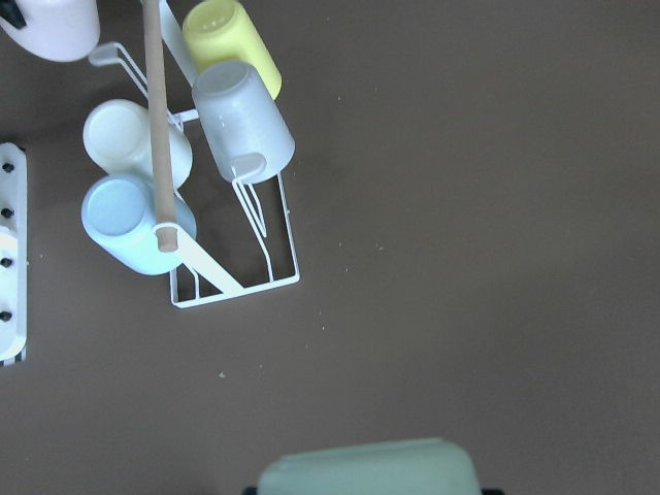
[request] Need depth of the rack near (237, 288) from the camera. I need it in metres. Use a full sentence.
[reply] The z-distance from the camera to the rack near (237, 288) is 0.473m.
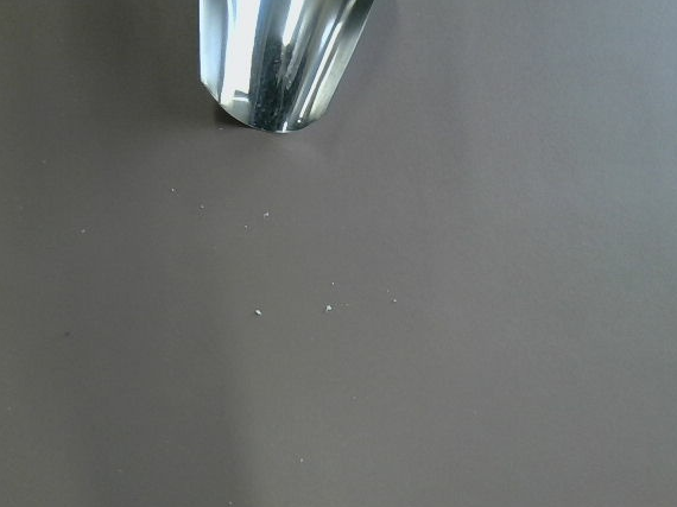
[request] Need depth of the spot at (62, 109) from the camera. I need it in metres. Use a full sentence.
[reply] The z-distance from the camera to the spot at (62, 109) is 0.307m.
